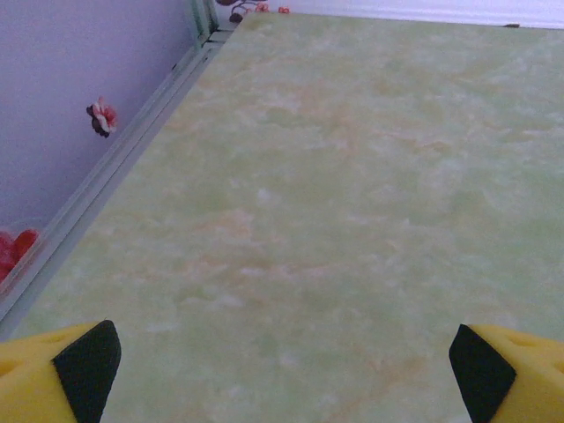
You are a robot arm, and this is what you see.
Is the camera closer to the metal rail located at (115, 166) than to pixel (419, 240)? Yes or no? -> No.
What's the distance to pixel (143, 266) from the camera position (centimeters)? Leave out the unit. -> 26.0
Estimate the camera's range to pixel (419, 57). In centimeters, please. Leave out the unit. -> 38.8
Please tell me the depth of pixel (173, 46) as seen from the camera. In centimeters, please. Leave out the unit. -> 47.8
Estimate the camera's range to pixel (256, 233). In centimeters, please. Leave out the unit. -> 26.9
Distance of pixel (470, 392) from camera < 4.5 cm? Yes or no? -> No.
